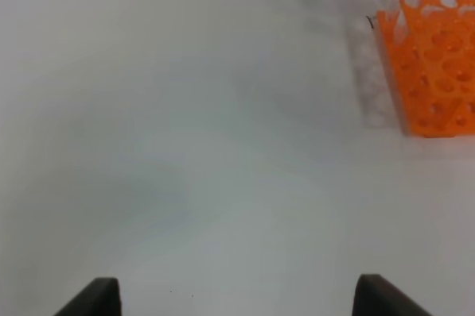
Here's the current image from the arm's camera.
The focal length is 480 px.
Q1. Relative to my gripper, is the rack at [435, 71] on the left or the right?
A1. Pretty sure it's right.

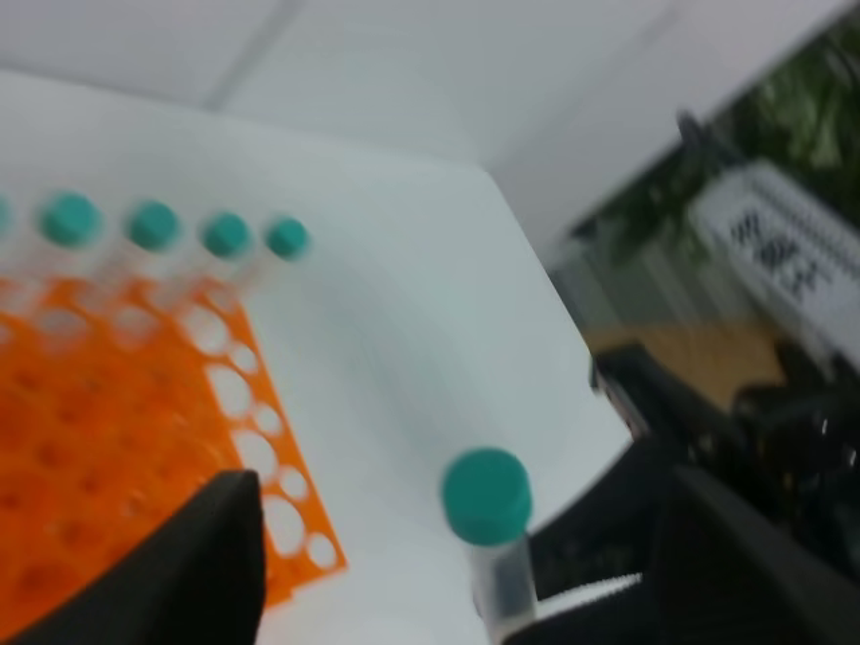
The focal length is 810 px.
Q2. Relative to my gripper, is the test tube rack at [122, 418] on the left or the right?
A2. Pretty sure it's left.

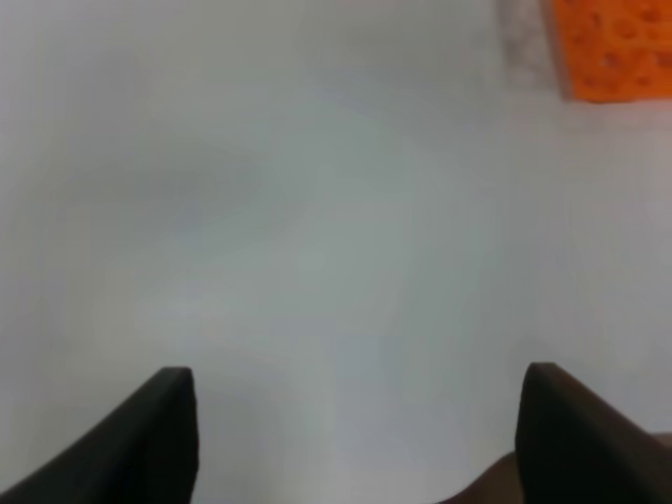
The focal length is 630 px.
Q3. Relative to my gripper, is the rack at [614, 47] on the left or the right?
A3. Pretty sure it's right.

